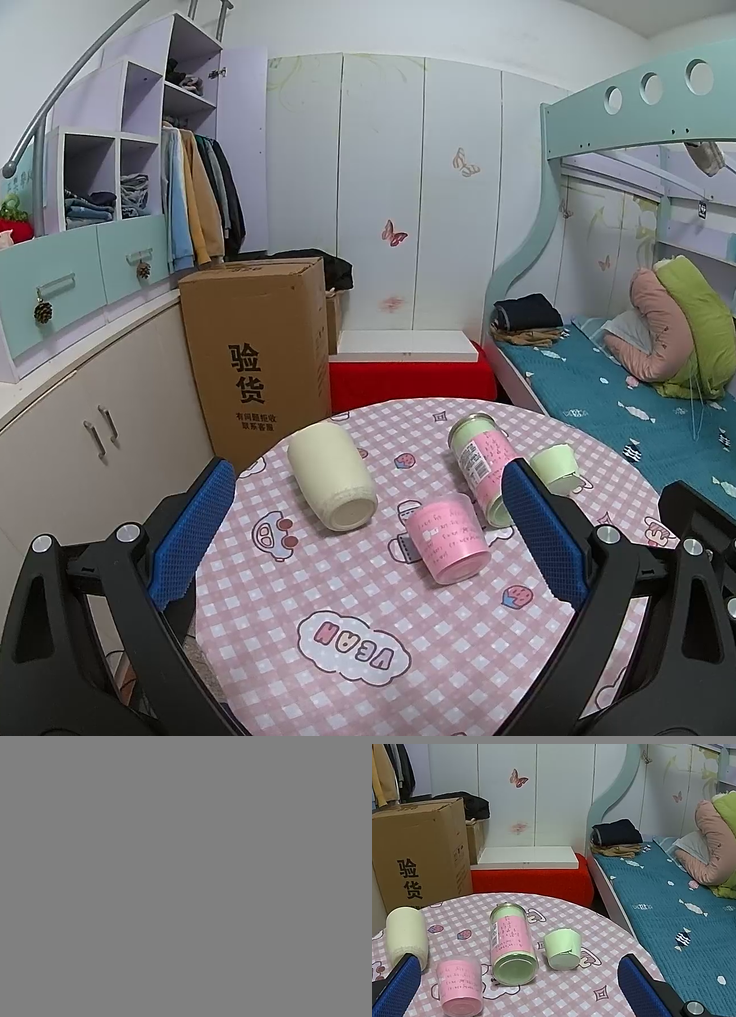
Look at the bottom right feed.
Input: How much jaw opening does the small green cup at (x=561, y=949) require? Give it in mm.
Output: My estimate is 56 millimetres.
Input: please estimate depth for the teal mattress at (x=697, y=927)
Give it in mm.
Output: 844 millimetres, roughly.
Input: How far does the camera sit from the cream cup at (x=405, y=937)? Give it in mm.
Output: The camera is 357 millimetres from the cream cup at (x=405, y=937).
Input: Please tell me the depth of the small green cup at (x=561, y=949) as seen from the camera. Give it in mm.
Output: Depth: 354 millimetres.
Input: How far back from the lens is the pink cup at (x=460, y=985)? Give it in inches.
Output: Roughly 11.5 inches from the viewpoint.
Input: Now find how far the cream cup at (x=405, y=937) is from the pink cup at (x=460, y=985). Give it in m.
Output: I'd say 0.131 metres.
